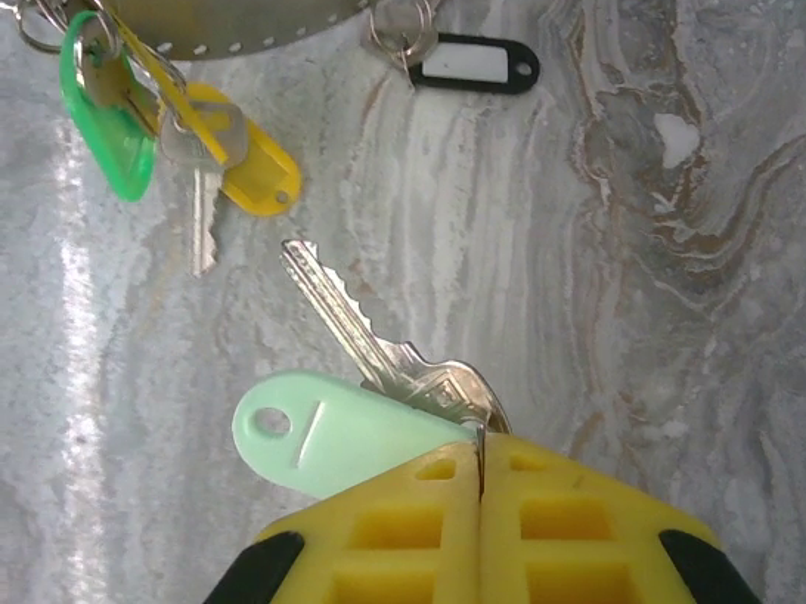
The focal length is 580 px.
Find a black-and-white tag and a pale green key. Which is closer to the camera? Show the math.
Black-and-white tag: at (470, 64), depth ≈ 20.5 cm
Pale green key: at (343, 434), depth ≈ 9.2 cm
Comparison: 9.2 < 20.5
Answer: pale green key
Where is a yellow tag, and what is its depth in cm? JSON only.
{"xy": [263, 183], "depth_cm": 17.9}
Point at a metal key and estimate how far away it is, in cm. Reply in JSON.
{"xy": [450, 390], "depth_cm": 10.2}
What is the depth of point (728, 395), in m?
0.199
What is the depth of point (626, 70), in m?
0.218
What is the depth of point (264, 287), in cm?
17.7
